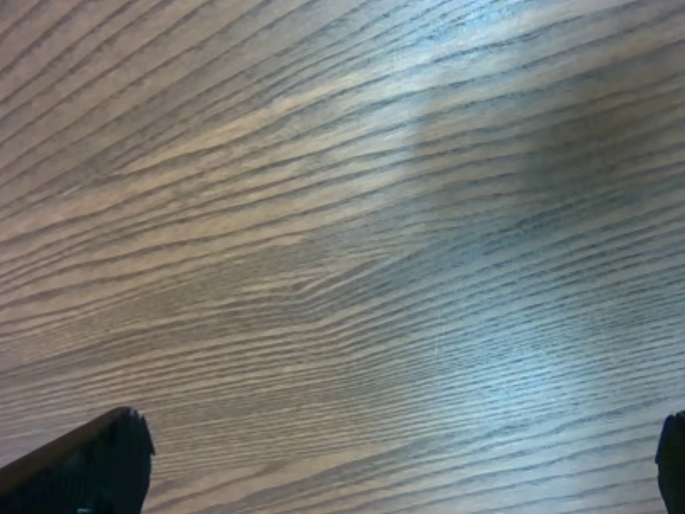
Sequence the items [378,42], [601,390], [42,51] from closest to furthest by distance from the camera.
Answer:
1. [378,42]
2. [601,390]
3. [42,51]

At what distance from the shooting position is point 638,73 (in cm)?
16.6

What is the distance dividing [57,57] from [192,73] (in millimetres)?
62

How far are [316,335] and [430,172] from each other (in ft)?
0.307

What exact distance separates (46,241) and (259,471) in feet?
0.519

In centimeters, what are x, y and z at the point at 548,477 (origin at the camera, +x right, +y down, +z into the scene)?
(9.4, 10.1, 24.2)

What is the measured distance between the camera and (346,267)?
23.1 cm

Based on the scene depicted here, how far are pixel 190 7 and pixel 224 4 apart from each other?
14 mm

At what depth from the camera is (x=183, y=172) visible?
9.39 inches

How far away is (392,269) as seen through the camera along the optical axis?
0.738 feet

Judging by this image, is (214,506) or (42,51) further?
(214,506)

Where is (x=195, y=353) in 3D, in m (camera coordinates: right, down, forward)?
(-0.071, 0.047, 0.278)

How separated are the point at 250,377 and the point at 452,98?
0.165m

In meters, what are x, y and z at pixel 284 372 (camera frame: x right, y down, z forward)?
(-0.027, 0.054, 0.265)

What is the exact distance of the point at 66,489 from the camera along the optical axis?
3.08 inches

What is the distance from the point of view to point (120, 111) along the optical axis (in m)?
0.237

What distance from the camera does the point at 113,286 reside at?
0.912 feet

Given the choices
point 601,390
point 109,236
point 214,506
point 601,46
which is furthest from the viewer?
point 214,506

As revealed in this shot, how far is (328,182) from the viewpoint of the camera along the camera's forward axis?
21.9cm

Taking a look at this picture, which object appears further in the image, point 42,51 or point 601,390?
point 42,51

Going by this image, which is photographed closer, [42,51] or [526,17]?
[526,17]

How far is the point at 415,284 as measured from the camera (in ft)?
0.735

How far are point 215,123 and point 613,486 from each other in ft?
0.760
